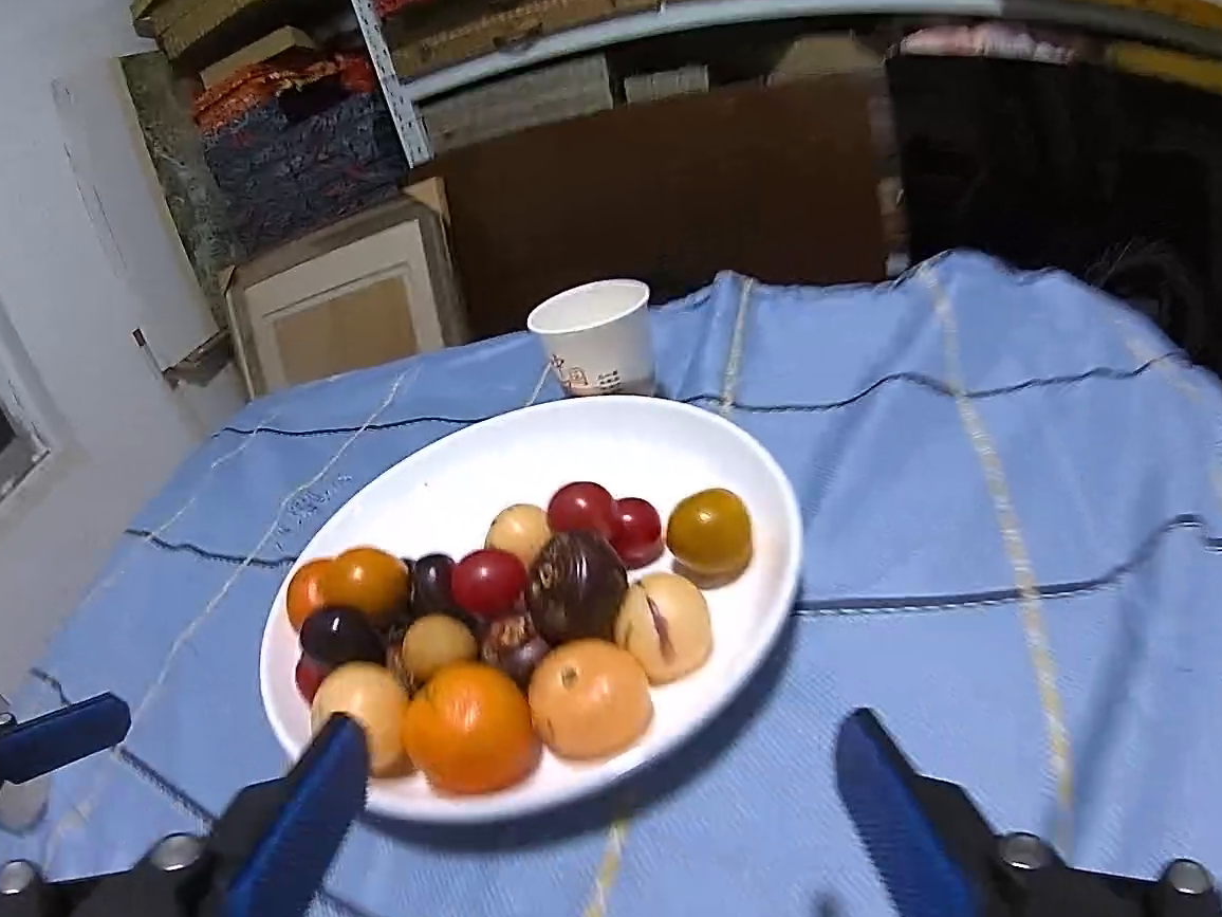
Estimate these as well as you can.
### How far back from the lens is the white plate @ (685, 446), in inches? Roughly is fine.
13 in

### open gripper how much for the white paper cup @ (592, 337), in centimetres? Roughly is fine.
6 cm

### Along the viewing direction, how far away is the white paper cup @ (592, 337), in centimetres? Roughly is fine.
34 cm

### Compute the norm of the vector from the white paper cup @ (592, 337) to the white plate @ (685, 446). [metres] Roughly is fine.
0.08 m

